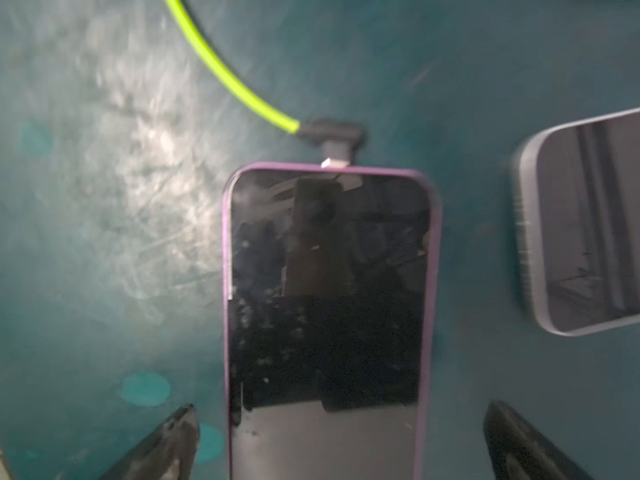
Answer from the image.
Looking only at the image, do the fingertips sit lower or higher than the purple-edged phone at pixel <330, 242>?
lower
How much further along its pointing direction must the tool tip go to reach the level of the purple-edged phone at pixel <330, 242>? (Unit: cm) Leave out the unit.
3.6
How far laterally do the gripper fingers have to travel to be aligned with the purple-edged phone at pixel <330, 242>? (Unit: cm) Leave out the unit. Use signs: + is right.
-0.3
